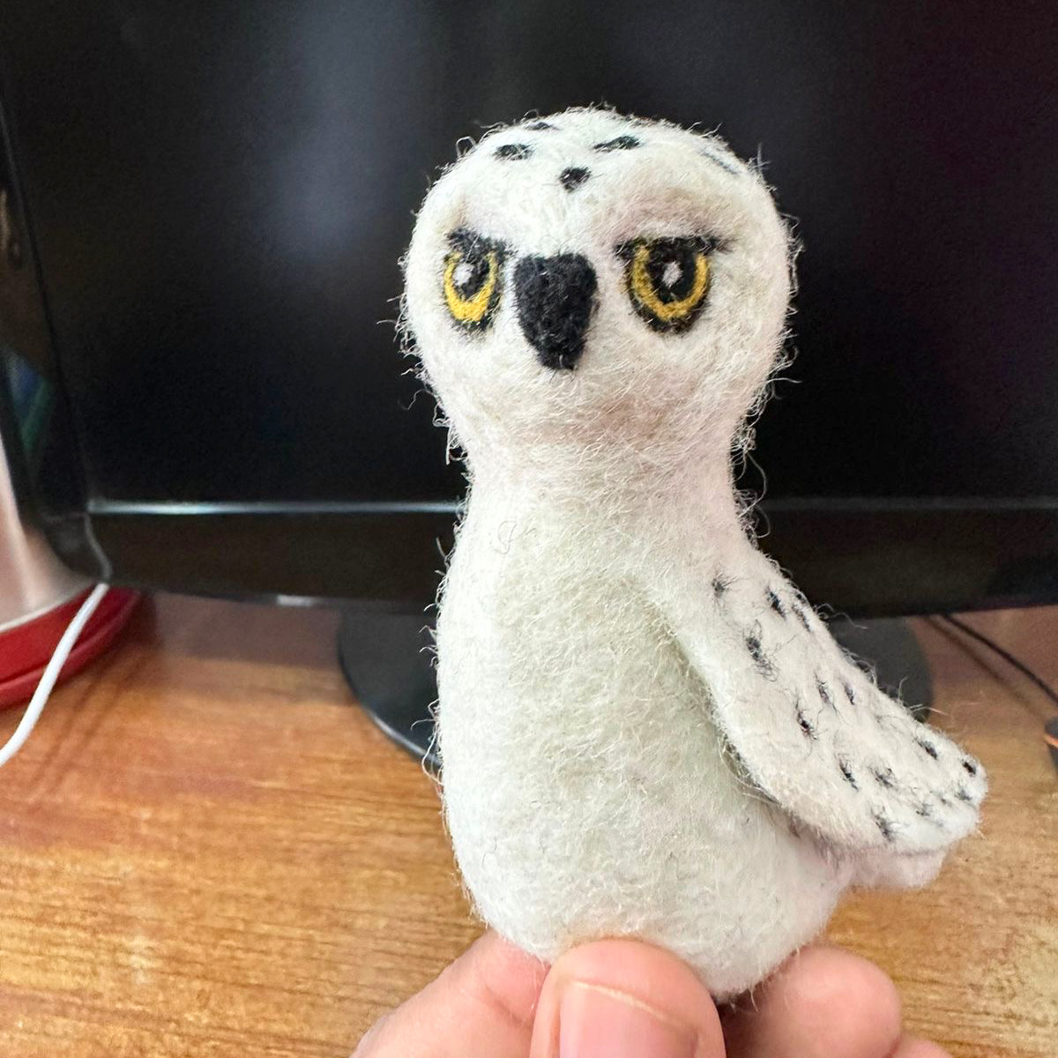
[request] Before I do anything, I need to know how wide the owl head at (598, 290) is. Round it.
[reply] Somewhere near 4 centimetres.
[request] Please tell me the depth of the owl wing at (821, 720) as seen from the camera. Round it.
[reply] 14 centimetres.
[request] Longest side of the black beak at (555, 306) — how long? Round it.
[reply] I'd guess 1 centimetre.
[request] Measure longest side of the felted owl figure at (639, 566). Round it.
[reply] Estimated 9 centimetres.
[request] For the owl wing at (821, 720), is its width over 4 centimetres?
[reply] no
